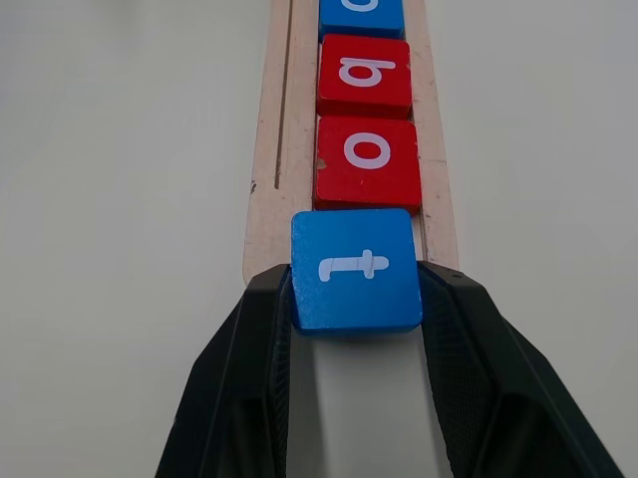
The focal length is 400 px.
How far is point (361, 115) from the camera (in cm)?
13.3
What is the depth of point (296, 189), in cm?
12.3
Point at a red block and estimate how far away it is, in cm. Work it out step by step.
Location: (366, 154)
Endpoints: (316, 161), (419, 167)
Apparent span = √((419 - 316)² + (167 - 161)²) = 103 px
Actual span ≈ 3.2 cm
Depth = focal length · actual span / apparent span = 400 · 3.2 / 103 = 12.4 cm
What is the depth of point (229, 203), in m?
0.126
